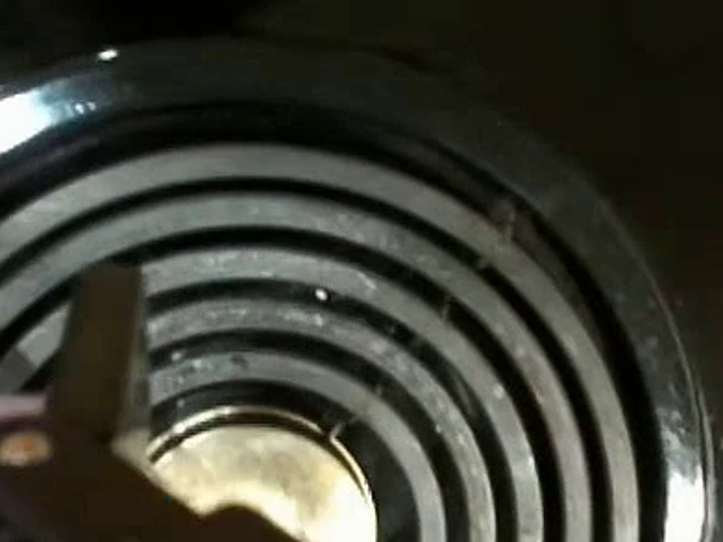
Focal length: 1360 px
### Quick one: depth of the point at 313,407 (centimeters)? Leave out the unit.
32.8

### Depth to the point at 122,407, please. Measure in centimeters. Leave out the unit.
12.9

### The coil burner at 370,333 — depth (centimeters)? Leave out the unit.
32.4

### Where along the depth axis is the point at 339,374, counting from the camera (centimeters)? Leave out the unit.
32.5

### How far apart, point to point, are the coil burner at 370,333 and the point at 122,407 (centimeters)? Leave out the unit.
19.7

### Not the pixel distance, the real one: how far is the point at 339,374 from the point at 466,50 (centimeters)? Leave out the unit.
8.3

